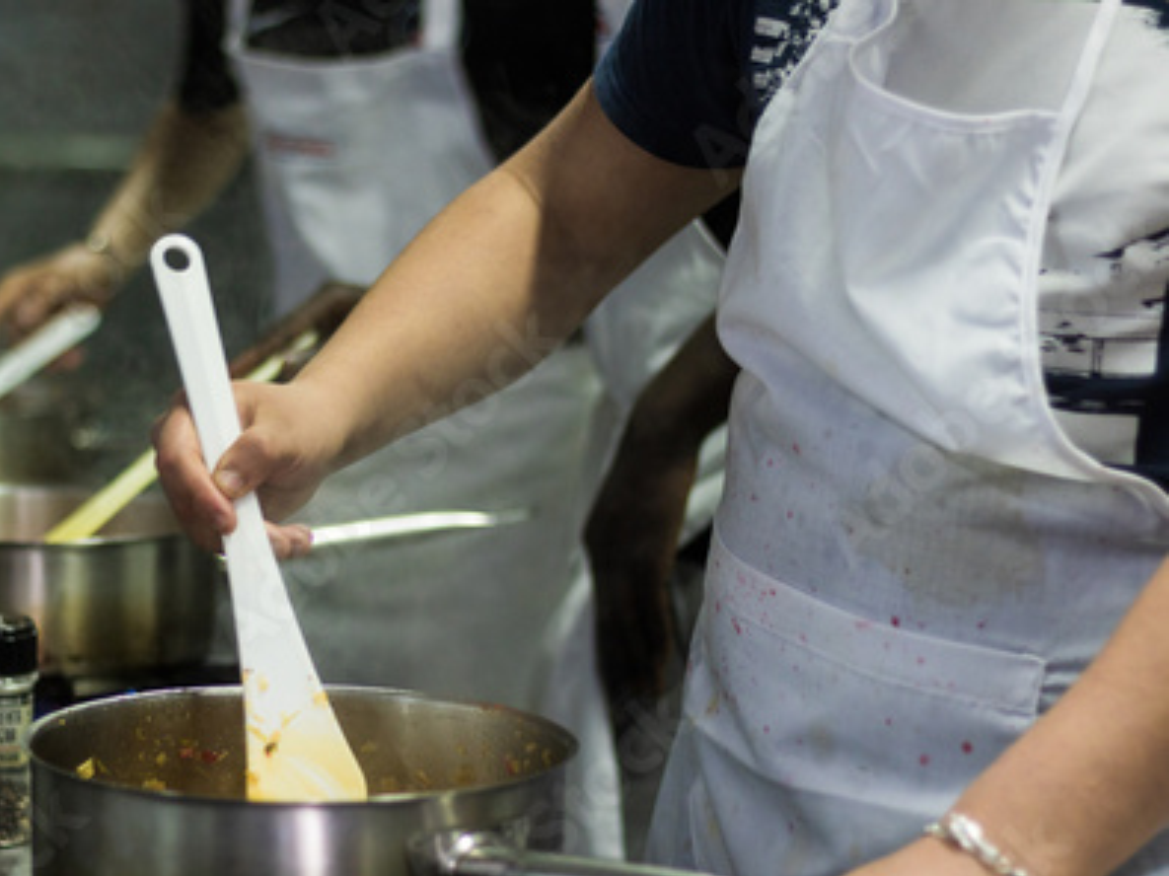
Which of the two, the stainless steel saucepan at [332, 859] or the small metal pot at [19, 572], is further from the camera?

the small metal pot

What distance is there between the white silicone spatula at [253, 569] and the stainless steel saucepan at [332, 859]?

25.4 cm

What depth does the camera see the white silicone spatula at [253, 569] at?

158.9 cm

